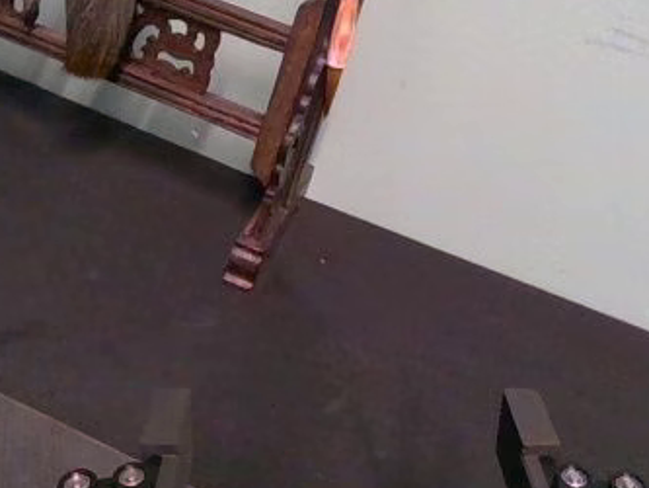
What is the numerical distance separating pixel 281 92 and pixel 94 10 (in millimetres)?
88

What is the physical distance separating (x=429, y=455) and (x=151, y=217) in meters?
0.170

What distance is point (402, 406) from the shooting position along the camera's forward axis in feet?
1.030

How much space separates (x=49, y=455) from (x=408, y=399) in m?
0.140

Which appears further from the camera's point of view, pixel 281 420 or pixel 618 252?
pixel 618 252

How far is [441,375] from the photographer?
33.6 centimetres

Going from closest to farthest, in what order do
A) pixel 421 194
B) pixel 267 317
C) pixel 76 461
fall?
1. pixel 76 461
2. pixel 267 317
3. pixel 421 194

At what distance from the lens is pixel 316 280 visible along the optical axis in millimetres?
367

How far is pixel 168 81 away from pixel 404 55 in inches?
4.61

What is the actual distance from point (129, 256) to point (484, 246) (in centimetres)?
18.6

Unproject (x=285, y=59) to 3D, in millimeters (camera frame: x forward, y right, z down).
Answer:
(334, -17, -82)

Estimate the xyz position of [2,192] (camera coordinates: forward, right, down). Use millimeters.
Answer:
(351, -149, -24)

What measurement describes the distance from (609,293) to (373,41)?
7.10 inches

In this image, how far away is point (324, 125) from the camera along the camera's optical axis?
0.407 m

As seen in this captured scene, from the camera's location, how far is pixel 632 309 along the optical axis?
1.340 ft

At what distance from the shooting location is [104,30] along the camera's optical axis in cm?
32.7

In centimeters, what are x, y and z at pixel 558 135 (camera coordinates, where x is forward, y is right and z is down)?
(37.6, 11.5, -5.4)

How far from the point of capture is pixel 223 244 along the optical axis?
14.49 inches

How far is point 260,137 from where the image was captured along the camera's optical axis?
354mm

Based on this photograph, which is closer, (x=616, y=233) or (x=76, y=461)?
(x=76, y=461)

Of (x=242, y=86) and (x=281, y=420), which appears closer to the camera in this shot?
(x=281, y=420)

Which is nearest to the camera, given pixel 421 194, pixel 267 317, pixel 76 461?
pixel 76 461

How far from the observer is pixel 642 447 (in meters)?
0.336
